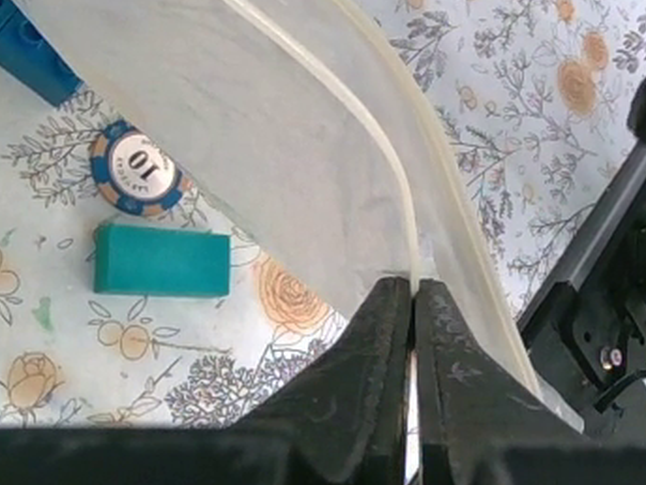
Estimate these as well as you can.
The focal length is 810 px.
Query: If the photo were flipped upside down, which of the blue block @ [17, 49] or the teal block @ [151, 262] would end up nearer the top edge?
Result: The teal block
Query: Sorting the teal block @ [151, 262] and the blue block @ [17, 49] by pixel x in ascending order, which comes first, the blue block @ [17, 49] or the teal block @ [151, 262]?
Result: The blue block
Query: If this photo were mirrored horizontally, which would appear on the left, the blue block @ [17, 49] or the teal block @ [151, 262]?
Result: The teal block
